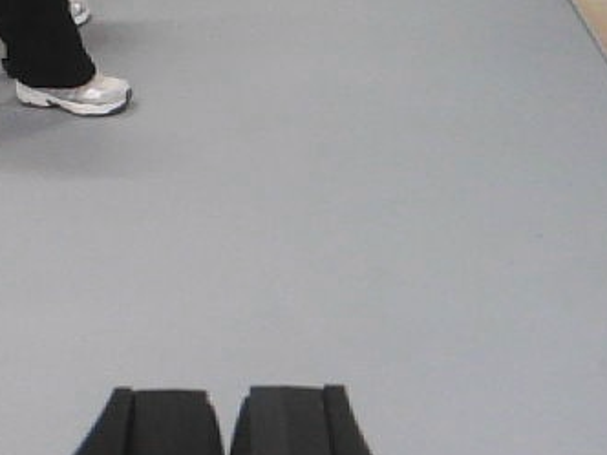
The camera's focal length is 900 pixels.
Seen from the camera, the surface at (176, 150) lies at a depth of 1.9 m.
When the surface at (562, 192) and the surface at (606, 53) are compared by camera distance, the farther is the surface at (606, 53).
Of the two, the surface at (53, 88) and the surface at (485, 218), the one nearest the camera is the surface at (485, 218).
